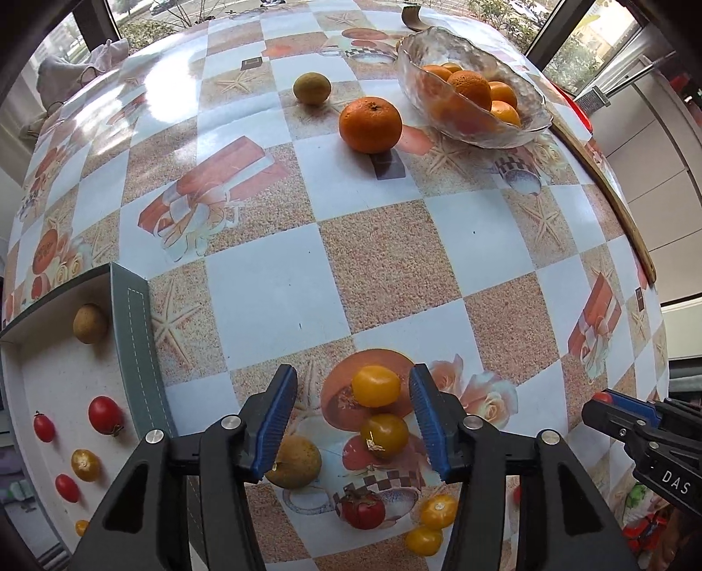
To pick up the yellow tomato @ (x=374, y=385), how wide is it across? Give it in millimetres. Just about 22 mm.
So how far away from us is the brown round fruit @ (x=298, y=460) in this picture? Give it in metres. Looks like 0.100 m.
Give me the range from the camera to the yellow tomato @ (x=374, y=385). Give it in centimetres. Approximately 11.6 cm.
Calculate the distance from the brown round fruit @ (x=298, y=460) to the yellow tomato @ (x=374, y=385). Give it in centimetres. Around 4.8 cm.
